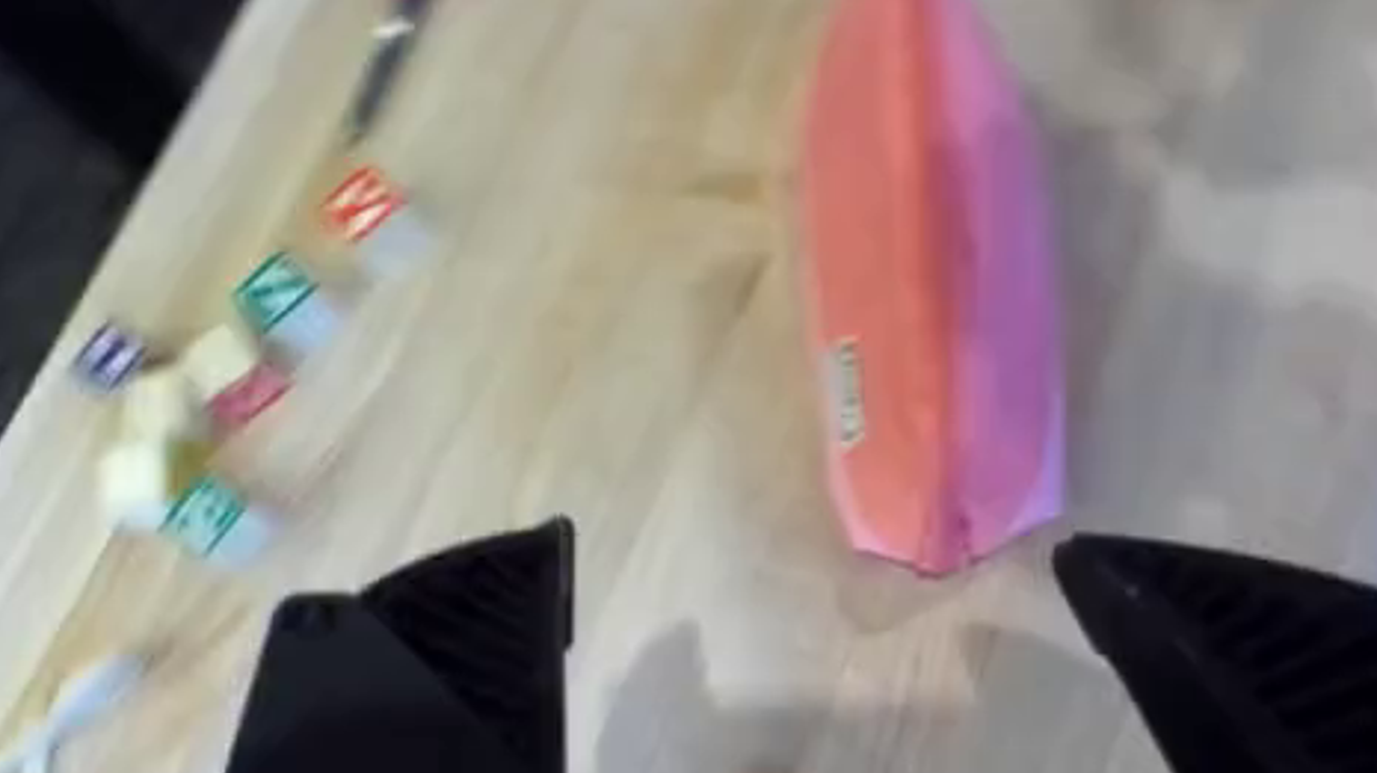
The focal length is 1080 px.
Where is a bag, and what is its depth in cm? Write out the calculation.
Pixel: (928, 262)
Edges: (810, 266), (1048, 244)
Size in the image = √((1048 - 810)² + (266 - 244)²) = 239 px
Physical size ≈ 7.9 cm
Distance from the camera = focal length × physical size / size in the image = 1080 × 7.9 / 239 = 35.7 cm
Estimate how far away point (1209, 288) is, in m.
0.40
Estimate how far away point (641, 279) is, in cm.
46.3
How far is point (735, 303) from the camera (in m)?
0.45
